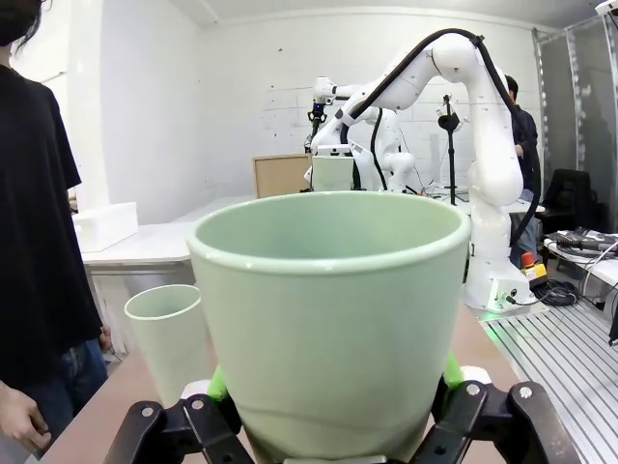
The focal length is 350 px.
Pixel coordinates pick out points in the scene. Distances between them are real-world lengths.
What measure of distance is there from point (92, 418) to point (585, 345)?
3.219 ft

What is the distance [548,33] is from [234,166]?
165.64 inches

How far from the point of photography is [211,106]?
3.40 meters

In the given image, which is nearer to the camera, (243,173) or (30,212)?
(30,212)

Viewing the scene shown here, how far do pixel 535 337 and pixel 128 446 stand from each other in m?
0.88

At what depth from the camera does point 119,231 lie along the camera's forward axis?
1432 millimetres

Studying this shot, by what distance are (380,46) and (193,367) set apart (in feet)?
12.44

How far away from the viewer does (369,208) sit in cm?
12.9

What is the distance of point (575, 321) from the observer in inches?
28.62

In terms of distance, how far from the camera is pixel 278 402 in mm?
80

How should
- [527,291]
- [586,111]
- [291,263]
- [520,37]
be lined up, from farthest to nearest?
1. [520,37]
2. [586,111]
3. [527,291]
4. [291,263]

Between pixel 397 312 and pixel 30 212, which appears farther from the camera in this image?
pixel 30 212

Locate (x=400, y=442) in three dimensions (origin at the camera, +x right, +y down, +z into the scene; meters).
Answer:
(0.027, 0.061, 0.090)

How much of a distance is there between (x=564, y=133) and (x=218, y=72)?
3.85 metres

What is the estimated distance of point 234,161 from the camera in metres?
3.55

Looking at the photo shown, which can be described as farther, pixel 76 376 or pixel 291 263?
pixel 76 376

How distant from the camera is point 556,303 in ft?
2.73

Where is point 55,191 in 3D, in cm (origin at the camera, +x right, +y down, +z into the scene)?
(-51.5, -9.4, 57.7)

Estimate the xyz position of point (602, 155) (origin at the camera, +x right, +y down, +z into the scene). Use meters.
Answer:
(2.916, -0.825, 2.534)

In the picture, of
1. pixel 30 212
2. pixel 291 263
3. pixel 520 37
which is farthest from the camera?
pixel 520 37

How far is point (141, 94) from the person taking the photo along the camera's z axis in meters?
2.10

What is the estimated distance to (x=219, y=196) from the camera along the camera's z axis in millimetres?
3597

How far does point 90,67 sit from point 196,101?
5.374 feet
